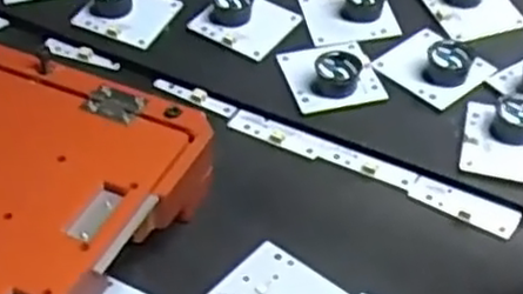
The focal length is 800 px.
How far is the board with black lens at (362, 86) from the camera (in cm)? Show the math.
Opposite edges: (276, 55), (388, 98)
True size ≈ 6.0 cm
Size in the image = √((388 − 276)² + (98 − 55)²) = 120 px
Depth = focal length × true size ÷ size in the image = 800 × 6.0 ÷ 120 = 40.0 cm
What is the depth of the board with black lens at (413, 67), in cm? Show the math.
Opposite edges: (371, 63), (497, 70)
True size ≈ 6.3 cm
Size in the image = √((497 − 371)² + (70 − 63)²) = 126 px
Depth = focal length × true size ÷ size in the image = 800 × 6.3 ÷ 126 = 40.0 cm
